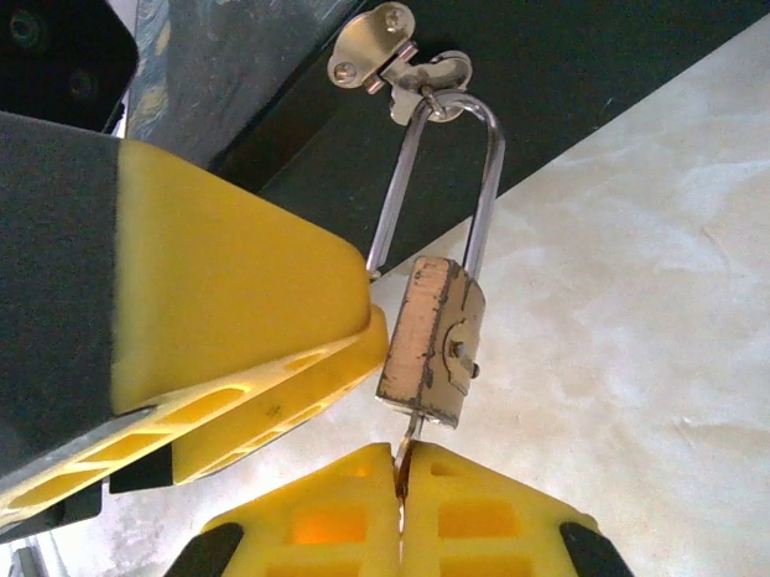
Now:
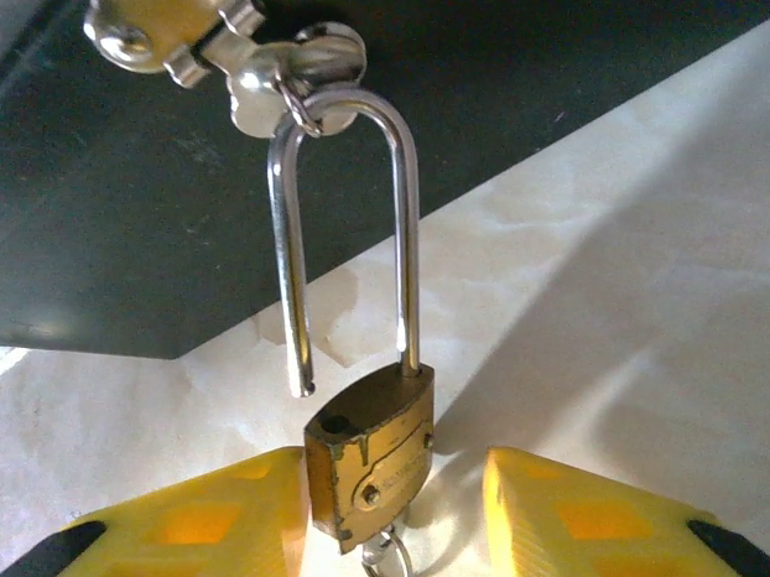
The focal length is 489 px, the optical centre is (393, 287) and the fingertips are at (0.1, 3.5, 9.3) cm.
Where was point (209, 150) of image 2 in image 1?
[373, 136]
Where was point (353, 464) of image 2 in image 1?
[456, 299]
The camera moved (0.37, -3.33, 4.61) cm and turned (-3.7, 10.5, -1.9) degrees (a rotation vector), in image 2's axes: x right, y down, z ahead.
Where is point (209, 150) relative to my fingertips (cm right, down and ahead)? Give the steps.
Match in image 1: (373, 136)
Lens distortion: small
Without the rotation = (373, 136) rotated by (3.7, -10.5, 1.9) degrees = (286, 94)
Disparity in x = 286 - 209 = 77 px
Pixels from centre = 286 - 393 = -107 px
Depth = (focal length · move right - pixels from centre · move ahead) / disparity = (489 · 0.37 - (-107) · 4.61) / 77 = (180.93 - (-493.27)) / 77 = 674.2 / 77 = 8.8 cm
Right of the camera = (x - centre x) · depth / focal length = (209 - 393) · 8.8 / 489 = -3.3 cm
Down from the camera = (y - centre y) · depth / focal length = (150 - 287) · 8.8 / 489 = -2.5 cm
Offset = (right, down, depth) - fingertips = (-3.3, -2.5, 8.8) - (0.1, 3.5, 9.3) = (-3.4, -6.0, -0.5) cm
Between the fingers? no
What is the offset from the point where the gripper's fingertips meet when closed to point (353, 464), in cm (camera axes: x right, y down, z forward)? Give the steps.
Match in image 1: (456, 299)
Lens distortion: small
Without the rotation = (456, 299) rotated by (3.7, -10.5, 1.9) degrees = (366, 268)
Disparity in y = 268 - 464 = -196 px
Pixels from centre = 268 - 287 = -19 px
Depth = (focal length · move down - pixels from centre · move ahead) / disparity = (489 · (-3.33) - (-19) · 4.61) / (-196) = (-1628.37 - (-87.59)) / (-196) = -1540.78 / (-196) = 7.9 cm
Right of the camera = (x - centre x) · depth / focal length = (353 - 393) · 7.9 / 489 = -0.6 cm
Down from the camera = (y - centre y) · depth / focal length = (464 - 287) · 7.9 / 489 = 2.9 cm
Offset = (right, down, depth) - fingertips = (-0.6, 2.9, 7.9) - (0.1, 3.5, 9.3) = (-0.7, -0.6, -1.4) cm
Between the fingers? maybe
